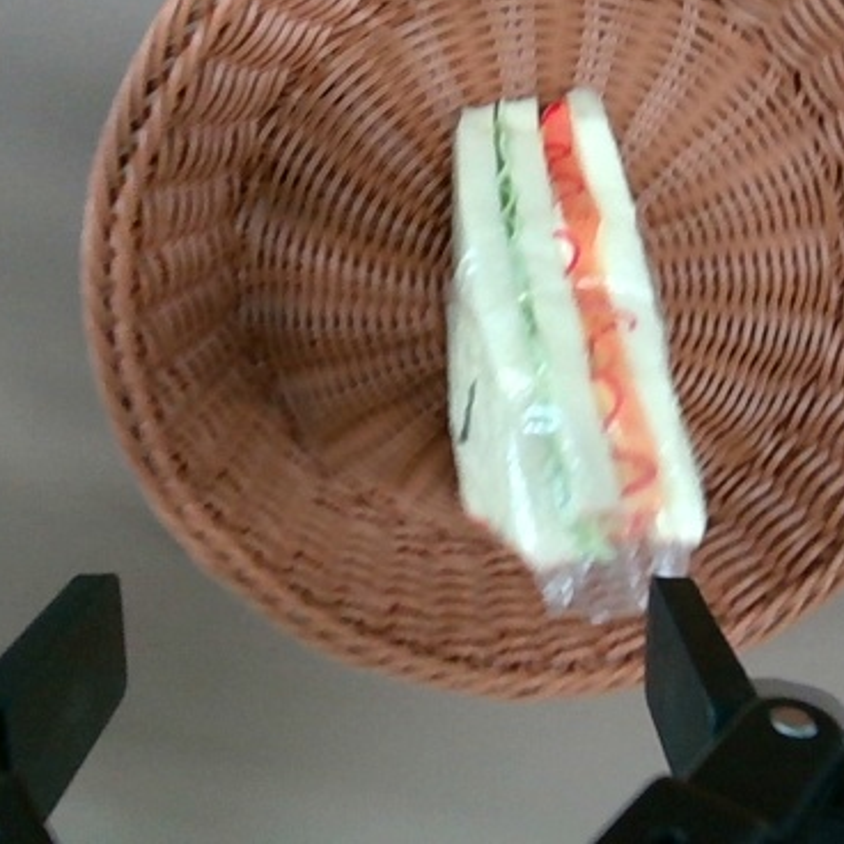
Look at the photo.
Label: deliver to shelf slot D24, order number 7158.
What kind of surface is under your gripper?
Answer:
It is a plain, smooth-looking grey surface.
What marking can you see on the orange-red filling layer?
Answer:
It has a squiggly red line running along it.
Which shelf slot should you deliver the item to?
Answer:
The item should go to shelf slot D24.
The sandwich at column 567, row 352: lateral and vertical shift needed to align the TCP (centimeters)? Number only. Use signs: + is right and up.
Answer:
[4.2, 2.7]
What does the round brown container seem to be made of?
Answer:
Woven wicker or rattan-like strands
